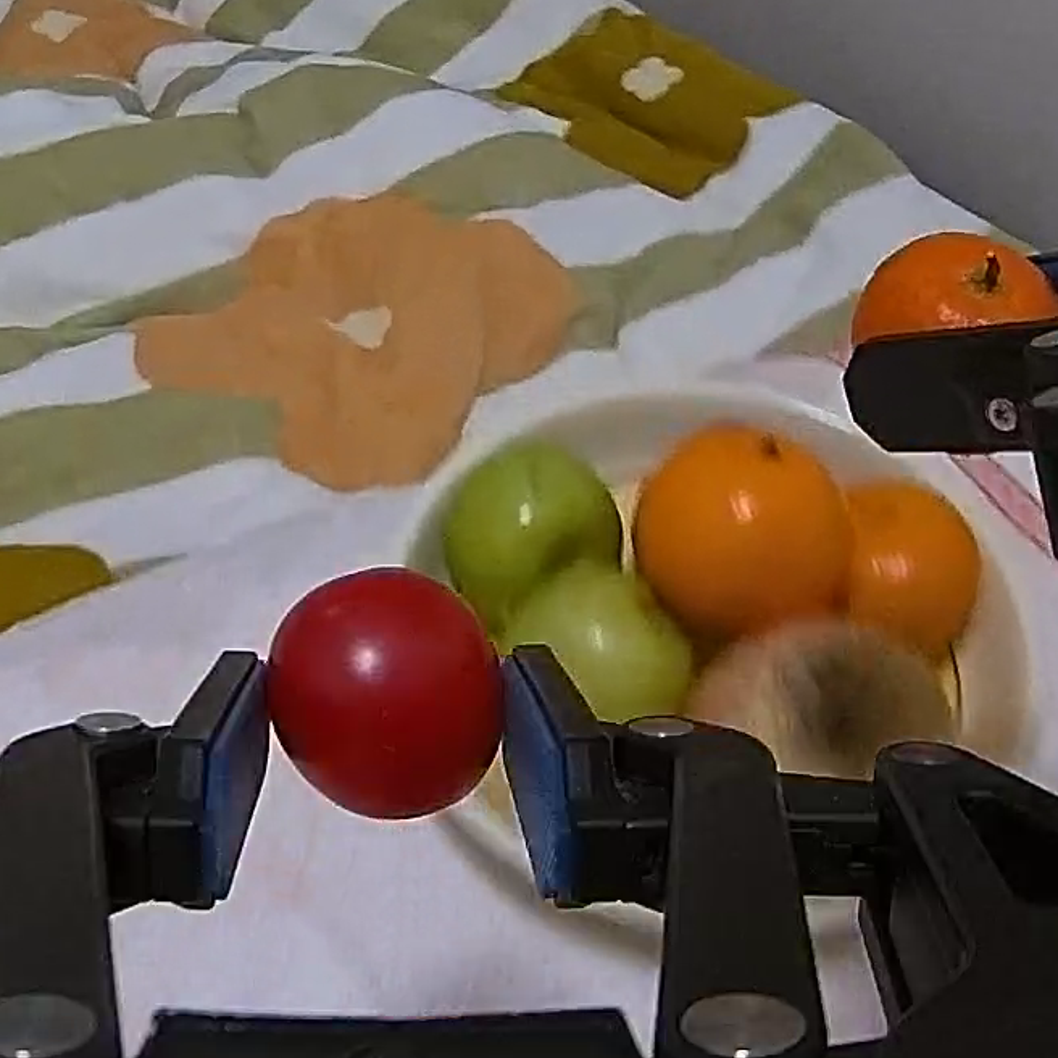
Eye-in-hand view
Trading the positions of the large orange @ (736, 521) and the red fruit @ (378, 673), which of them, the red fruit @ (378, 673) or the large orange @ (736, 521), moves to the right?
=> The red fruit
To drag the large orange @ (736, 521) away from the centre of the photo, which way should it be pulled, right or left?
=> Right
